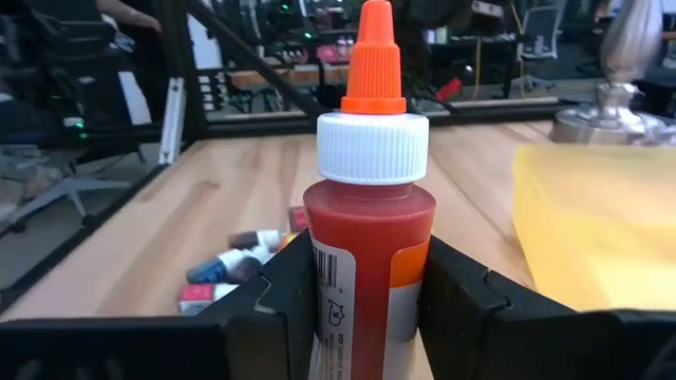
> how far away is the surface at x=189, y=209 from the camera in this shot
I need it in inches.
approximately 14.3 inches
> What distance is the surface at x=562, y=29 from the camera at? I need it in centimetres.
approximately 433.5 centimetres
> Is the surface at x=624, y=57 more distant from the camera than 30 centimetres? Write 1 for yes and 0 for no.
1
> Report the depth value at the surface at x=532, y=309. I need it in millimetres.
approximately 60 millimetres
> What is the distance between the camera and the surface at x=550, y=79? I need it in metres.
approximately 4.557 metres
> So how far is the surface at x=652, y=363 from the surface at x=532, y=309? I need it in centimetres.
approximately 2.5 centimetres
